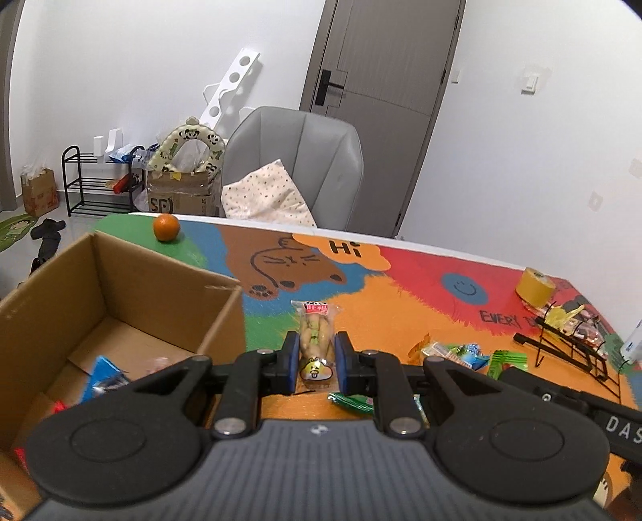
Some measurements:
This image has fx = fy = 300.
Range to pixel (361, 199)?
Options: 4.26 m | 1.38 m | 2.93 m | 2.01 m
2.01 m
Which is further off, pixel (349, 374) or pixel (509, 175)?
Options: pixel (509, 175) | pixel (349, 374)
pixel (509, 175)
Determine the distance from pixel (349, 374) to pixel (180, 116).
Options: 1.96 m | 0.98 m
1.96 m
